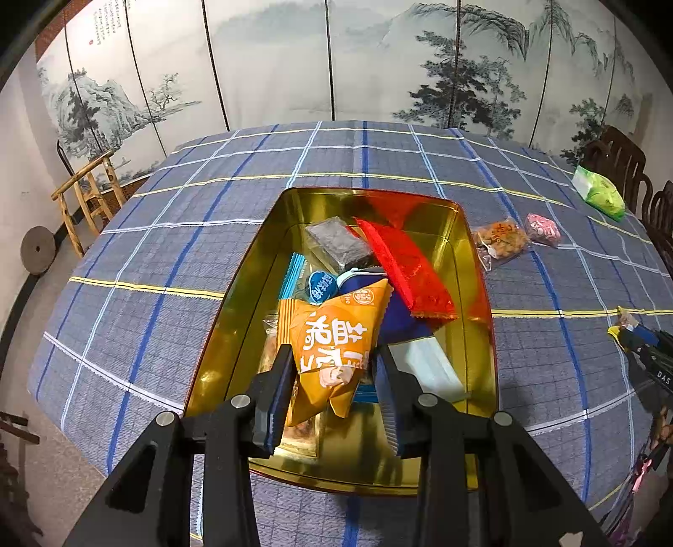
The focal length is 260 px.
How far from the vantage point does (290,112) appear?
923 millimetres

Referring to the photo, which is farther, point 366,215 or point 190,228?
point 190,228

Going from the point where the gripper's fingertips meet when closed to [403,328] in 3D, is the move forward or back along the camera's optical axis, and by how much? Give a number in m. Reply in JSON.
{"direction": "forward", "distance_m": 0.036}

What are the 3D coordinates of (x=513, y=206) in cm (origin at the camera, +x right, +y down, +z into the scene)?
(25.9, -11.5, 29.8)

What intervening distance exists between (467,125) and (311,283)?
113.2 centimetres

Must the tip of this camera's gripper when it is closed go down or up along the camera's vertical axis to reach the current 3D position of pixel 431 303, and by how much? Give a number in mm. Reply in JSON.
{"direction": "up", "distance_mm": 22}

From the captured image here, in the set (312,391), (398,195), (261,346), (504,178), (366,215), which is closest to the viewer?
(312,391)

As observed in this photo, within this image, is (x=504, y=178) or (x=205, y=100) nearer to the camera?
(x=504, y=178)

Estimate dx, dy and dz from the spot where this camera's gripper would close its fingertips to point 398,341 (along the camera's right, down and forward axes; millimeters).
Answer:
(41, 1, 29)

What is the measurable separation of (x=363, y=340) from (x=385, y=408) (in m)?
0.029

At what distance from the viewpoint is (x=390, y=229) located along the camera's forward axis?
230mm

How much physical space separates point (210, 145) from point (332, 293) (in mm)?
535

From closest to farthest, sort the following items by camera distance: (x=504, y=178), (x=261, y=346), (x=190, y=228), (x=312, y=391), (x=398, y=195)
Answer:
(x=312, y=391) < (x=261, y=346) < (x=398, y=195) < (x=190, y=228) < (x=504, y=178)

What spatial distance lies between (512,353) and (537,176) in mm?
431

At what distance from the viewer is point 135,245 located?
0.953 ft

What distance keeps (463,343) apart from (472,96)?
1109 millimetres

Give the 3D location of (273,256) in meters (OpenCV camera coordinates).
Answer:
(-0.056, -0.027, 0.230)

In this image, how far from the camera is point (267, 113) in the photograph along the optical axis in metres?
0.925

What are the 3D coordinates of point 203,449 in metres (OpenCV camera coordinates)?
(-0.040, 0.050, 0.061)

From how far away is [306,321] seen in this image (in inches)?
4.26

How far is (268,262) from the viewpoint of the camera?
0.726 feet

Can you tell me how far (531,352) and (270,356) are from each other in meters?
0.217

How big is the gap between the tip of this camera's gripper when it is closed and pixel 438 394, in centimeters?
7.2

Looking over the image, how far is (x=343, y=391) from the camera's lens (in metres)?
0.094

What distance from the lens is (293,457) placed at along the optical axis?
0.469 ft

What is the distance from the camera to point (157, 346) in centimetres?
19.5

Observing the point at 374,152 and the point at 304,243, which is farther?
the point at 374,152
